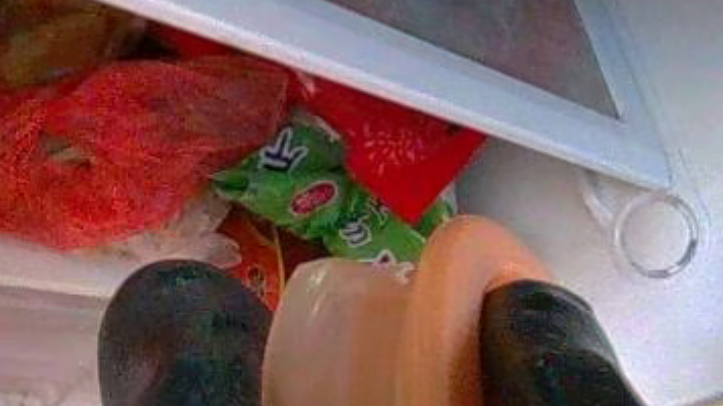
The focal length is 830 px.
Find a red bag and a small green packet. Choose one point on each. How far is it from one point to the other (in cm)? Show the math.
Red bag: at (92, 161), depth ≈ 37.4 cm
Small green packet: at (295, 185), depth ≈ 41.9 cm
Difference across the image ≈ 9.2 cm
Depth difference = 41.9 - 37.4 = 4.5 cm
Straight-line distance = √(difference across the image² + depth difference²) = √(9.2² + 4.5²) = 10.2 cm
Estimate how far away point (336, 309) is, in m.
0.090
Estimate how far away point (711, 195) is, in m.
0.435
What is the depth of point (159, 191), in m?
0.386
